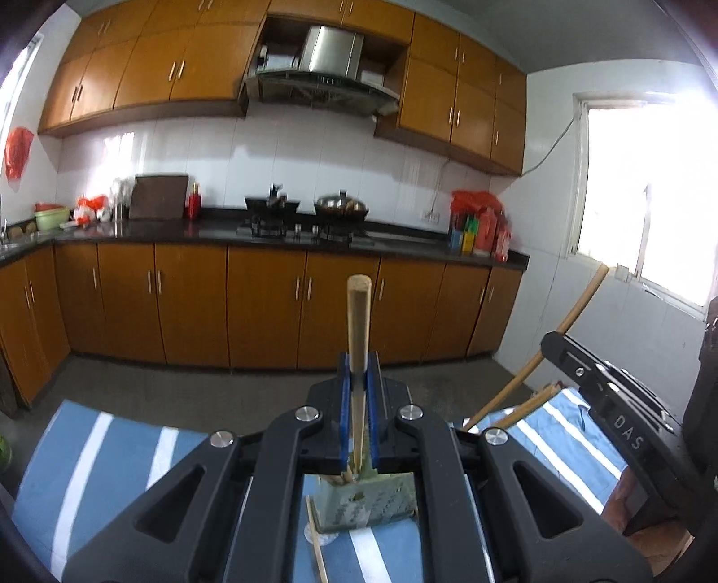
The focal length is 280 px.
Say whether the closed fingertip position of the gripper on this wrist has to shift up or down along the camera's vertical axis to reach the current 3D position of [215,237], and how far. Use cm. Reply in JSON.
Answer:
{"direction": "up", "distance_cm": 29.7}

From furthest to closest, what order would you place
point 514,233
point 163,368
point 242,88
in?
point 514,233, point 163,368, point 242,88

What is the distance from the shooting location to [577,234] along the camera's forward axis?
145.5cm

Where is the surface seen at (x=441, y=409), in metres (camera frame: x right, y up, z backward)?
(0.468, -0.652, -1.403)

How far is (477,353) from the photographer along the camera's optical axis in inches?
79.59

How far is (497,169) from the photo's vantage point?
1830 mm

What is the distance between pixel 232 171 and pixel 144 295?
950 millimetres

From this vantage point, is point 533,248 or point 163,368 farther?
point 533,248

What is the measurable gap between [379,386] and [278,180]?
71.45 inches

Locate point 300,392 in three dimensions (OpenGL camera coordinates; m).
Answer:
(-0.309, -0.535, -1.394)

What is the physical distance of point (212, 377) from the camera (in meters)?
1.332

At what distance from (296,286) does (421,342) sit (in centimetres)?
87.2

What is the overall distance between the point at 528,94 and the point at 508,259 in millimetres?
1490

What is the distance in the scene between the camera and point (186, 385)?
1207 millimetres

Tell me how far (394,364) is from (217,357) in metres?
1.085

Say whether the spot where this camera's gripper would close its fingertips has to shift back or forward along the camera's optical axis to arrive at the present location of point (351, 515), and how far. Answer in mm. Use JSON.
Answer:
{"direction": "forward", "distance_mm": 100}

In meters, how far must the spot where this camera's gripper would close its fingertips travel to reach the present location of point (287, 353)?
1.418

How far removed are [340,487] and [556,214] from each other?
2070 mm

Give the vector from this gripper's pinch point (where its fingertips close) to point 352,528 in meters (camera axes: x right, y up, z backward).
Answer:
(-0.008, -0.254, -0.116)

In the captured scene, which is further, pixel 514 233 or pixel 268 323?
pixel 514 233

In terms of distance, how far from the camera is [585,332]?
1.294 meters

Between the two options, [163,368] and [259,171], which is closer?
[163,368]

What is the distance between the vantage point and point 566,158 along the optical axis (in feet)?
4.476

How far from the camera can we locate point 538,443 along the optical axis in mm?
413

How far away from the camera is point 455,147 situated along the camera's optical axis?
1.606 metres

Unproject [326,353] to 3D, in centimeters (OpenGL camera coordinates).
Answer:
(-17.9, -34.3, -153.2)

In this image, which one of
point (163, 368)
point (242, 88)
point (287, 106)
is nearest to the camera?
point (242, 88)
